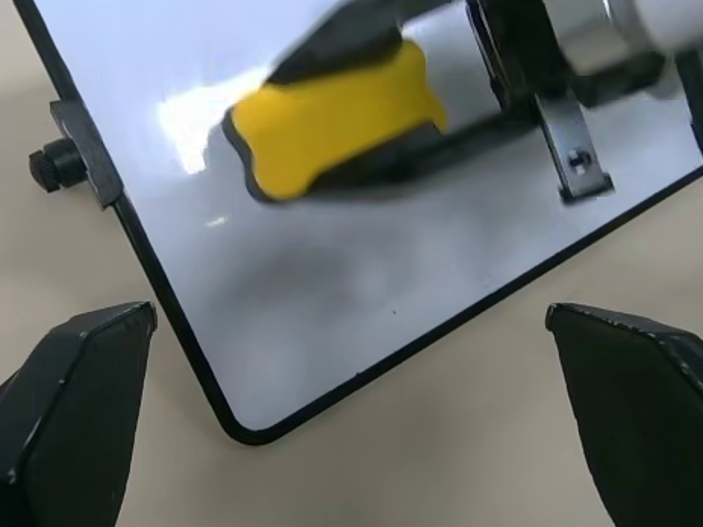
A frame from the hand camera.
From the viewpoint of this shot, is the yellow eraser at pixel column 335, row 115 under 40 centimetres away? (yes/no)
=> yes
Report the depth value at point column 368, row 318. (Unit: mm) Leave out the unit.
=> 209
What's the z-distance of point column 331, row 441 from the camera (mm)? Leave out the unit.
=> 204
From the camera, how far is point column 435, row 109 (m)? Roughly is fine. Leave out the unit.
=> 0.18
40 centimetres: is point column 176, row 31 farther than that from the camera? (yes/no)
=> no
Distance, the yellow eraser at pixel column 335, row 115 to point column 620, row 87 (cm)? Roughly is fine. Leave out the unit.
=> 8
